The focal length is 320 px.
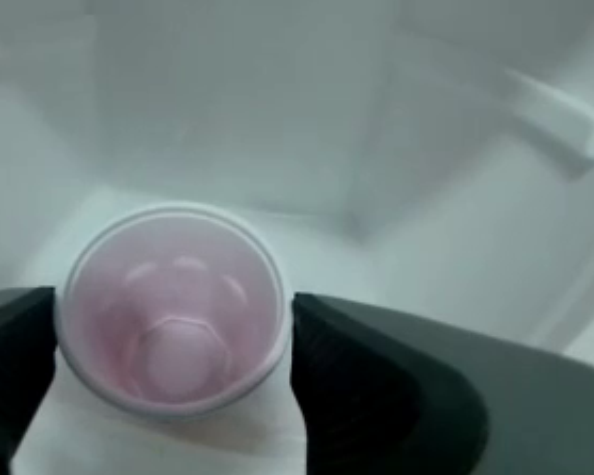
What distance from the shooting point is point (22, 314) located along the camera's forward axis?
0.185 feet

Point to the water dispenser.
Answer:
(224, 11)

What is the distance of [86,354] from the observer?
0.075 m

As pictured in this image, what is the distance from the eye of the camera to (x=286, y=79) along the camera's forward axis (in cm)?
19.0

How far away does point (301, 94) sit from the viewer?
19.7 cm

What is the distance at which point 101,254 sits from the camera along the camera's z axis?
83 mm

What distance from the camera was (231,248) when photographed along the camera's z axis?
9.9cm

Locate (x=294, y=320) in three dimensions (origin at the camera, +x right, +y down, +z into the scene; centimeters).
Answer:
(0.0, 2.3, 9.3)

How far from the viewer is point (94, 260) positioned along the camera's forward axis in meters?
0.082

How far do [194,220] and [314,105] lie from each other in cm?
14.2

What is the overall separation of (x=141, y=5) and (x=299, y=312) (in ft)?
0.643

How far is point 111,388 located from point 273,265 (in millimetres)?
53

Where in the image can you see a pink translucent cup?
[177,307]

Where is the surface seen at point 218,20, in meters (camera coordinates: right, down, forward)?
(-0.041, -0.130, 0.161)

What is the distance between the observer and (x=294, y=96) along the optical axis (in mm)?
198

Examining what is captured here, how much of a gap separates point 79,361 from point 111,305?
29mm
